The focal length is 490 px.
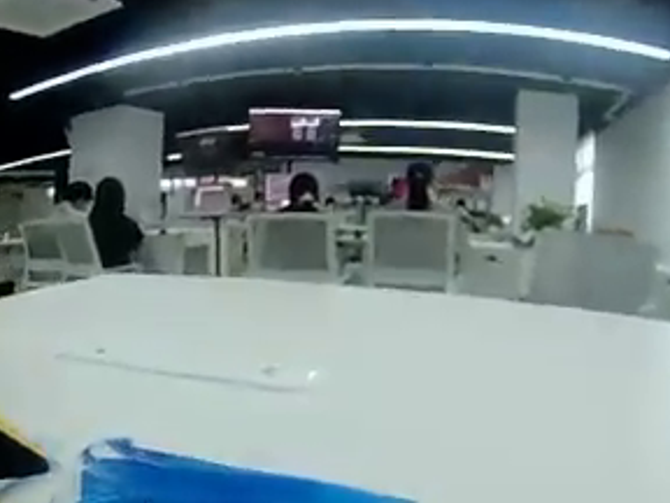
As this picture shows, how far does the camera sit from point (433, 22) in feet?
12.85

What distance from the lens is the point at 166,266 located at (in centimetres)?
376.0

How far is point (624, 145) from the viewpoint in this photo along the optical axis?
17.075 ft

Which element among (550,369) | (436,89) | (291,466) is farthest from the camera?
(436,89)

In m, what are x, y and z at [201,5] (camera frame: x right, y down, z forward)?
(-1.068, -2.099, 3.645)

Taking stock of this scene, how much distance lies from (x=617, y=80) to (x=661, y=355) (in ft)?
18.12

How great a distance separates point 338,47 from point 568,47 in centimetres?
233.7

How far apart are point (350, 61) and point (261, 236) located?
330.3cm

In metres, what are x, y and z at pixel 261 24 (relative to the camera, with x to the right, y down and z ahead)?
(-0.631, -2.072, 4.073)

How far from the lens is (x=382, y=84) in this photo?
545.5 cm

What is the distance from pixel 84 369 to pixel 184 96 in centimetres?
553.5

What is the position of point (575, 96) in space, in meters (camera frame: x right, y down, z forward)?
(2.944, -2.073, 5.459)

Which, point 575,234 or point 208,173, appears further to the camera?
point 208,173

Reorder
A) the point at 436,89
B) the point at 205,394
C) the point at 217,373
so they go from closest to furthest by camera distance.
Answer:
the point at 205,394 → the point at 217,373 → the point at 436,89

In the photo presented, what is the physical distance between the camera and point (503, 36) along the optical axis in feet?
14.34

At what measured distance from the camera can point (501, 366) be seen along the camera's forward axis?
48.8cm

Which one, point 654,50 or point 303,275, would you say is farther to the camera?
point 654,50

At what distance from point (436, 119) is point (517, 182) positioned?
120.5 cm

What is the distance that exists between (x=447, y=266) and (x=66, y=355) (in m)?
2.23

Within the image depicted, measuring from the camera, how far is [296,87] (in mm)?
5414

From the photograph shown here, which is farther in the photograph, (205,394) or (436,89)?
(436,89)

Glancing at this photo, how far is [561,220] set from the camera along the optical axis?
3.29 metres

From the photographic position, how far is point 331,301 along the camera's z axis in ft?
2.68
